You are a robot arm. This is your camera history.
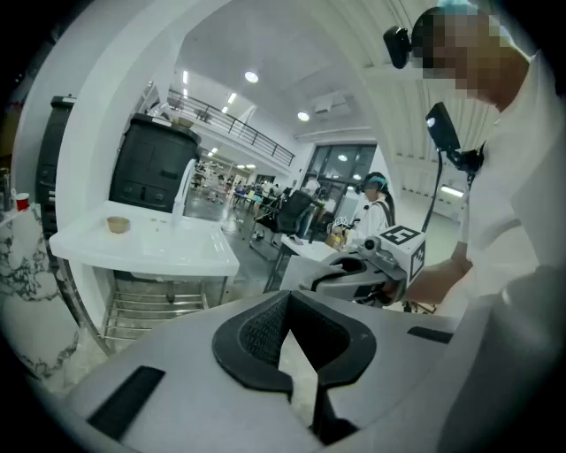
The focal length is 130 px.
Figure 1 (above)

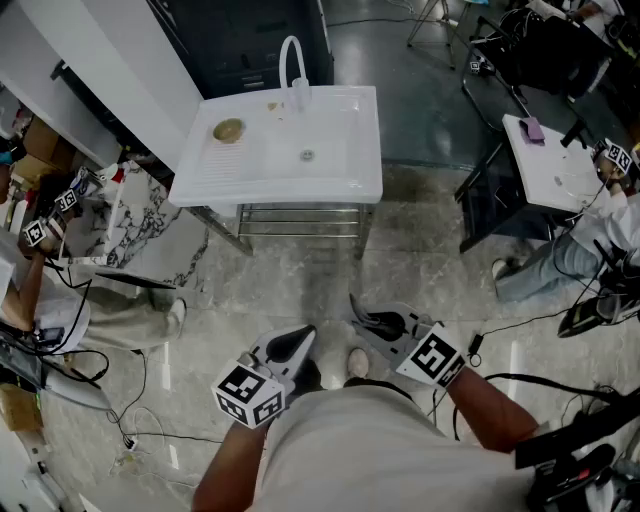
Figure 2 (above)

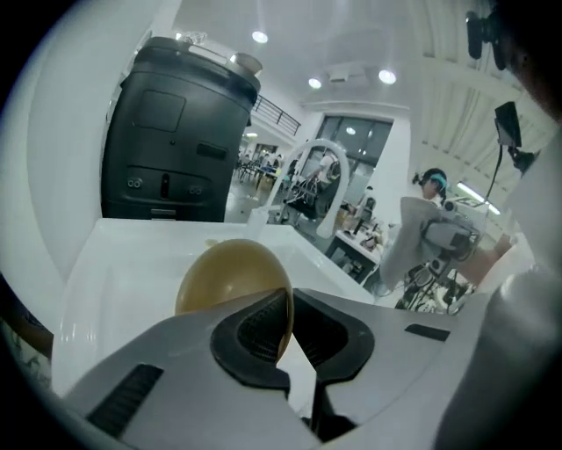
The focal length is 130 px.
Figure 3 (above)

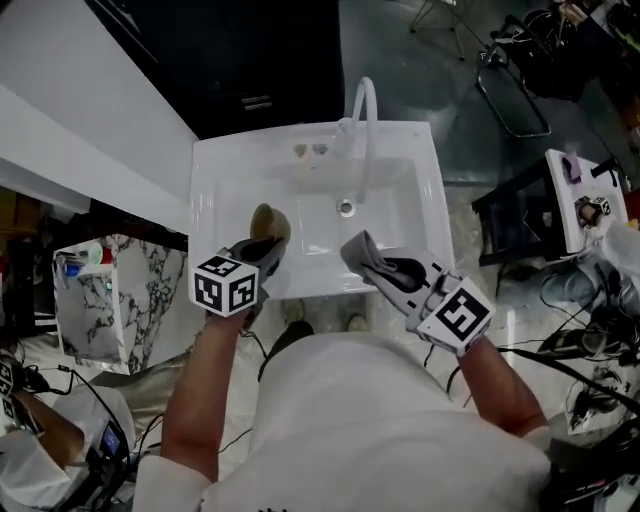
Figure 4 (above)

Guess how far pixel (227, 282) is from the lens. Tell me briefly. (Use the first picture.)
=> Roughly 0.52 meters from the viewpoint.
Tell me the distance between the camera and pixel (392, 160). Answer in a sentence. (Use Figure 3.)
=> That's 3.27 meters.
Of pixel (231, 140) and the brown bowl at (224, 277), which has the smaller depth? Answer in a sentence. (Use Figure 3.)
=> The brown bowl at (224, 277) is closest.
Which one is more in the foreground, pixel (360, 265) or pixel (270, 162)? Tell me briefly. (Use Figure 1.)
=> Closer: pixel (360, 265)
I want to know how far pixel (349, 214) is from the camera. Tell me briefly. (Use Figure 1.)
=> Approximately 4.64 meters.
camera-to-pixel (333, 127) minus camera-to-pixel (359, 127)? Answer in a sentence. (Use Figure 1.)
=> It's 0.83 meters farther away.
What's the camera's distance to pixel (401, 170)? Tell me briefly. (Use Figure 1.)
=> Close to 2.39 meters.
